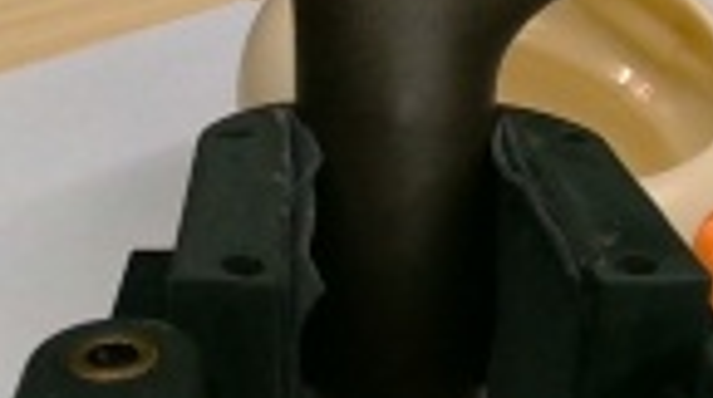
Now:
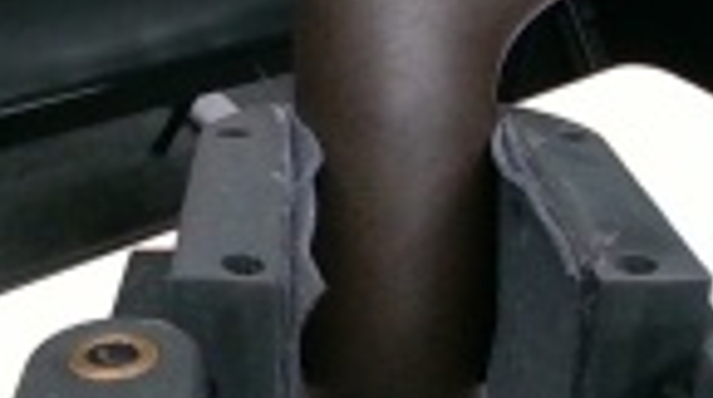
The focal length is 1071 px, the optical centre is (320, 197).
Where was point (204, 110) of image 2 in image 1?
out of view
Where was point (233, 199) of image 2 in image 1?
on the gripper
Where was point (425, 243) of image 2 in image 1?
moved
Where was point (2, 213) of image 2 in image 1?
out of view
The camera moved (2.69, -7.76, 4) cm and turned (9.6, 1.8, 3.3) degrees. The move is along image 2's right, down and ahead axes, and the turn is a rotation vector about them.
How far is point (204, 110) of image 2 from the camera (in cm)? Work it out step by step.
In image 1: out of view, so can't triangulate
Depth by eye ≈ 155.5 cm
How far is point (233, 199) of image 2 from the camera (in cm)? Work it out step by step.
In image 1: it moves with the camera, so can't triangulate
Depth by eye ≈ 9.0 cm
